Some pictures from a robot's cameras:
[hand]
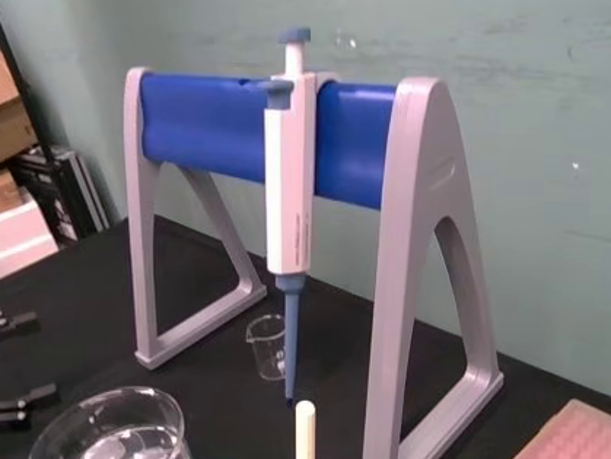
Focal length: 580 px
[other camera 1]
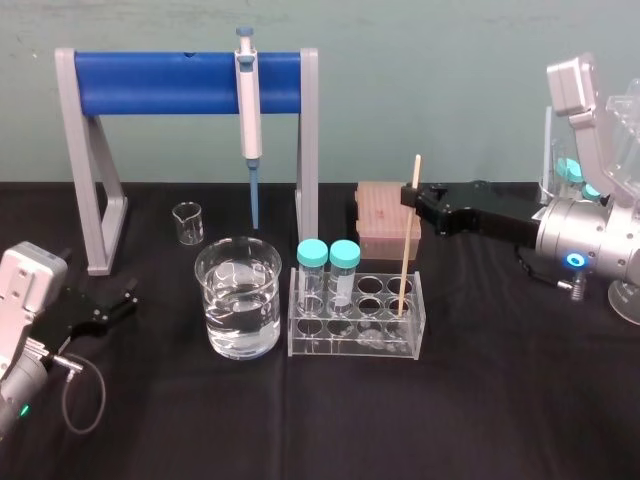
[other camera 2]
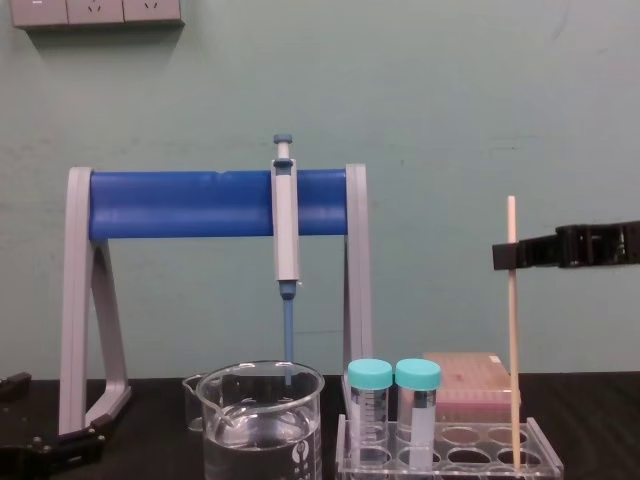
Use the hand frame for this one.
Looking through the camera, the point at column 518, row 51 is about 26.8 inches away.
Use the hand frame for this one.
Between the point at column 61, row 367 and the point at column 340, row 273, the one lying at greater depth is the point at column 340, row 273.
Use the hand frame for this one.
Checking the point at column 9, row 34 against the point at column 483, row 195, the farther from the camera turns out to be the point at column 9, row 34.
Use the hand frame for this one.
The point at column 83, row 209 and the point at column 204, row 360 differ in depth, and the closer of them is the point at column 204, row 360.
